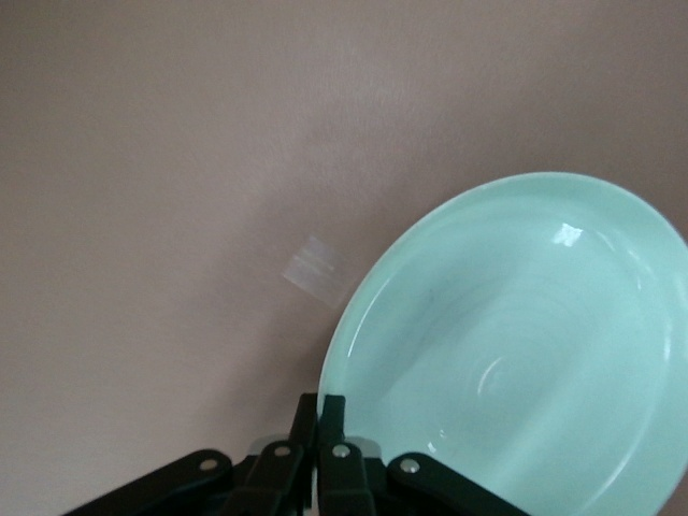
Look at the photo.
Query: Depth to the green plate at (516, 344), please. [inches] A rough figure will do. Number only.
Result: 7
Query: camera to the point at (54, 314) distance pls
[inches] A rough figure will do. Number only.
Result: 8
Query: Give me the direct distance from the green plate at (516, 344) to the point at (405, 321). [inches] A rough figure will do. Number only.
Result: 2
